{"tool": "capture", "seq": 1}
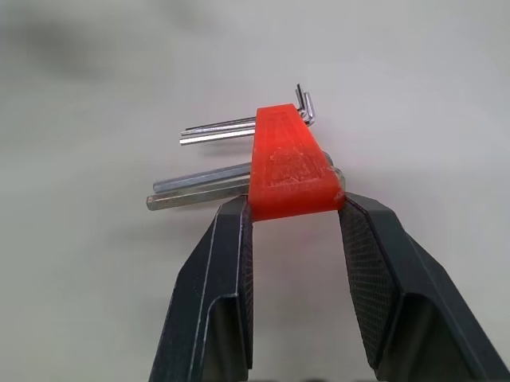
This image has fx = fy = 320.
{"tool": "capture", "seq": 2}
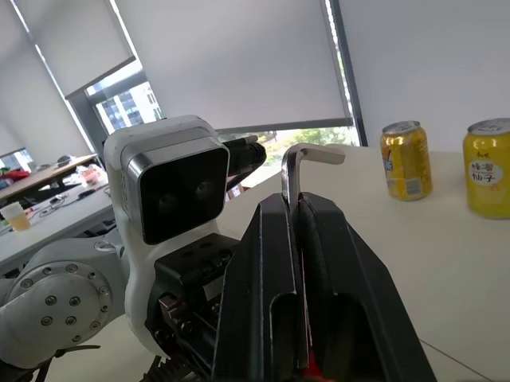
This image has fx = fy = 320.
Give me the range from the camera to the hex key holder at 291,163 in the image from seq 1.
~94 millimeters
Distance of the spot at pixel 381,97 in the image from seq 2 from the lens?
~877 millimeters
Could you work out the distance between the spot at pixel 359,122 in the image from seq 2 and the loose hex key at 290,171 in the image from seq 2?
~949 millimeters
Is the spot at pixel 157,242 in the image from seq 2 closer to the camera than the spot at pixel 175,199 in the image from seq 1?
Nope
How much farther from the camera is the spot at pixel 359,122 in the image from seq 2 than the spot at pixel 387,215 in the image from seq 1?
901 millimeters
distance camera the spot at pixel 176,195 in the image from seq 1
~100 millimeters
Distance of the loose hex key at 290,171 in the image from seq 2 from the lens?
~102 millimeters
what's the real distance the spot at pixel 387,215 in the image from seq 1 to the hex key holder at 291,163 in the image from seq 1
~32 millimeters
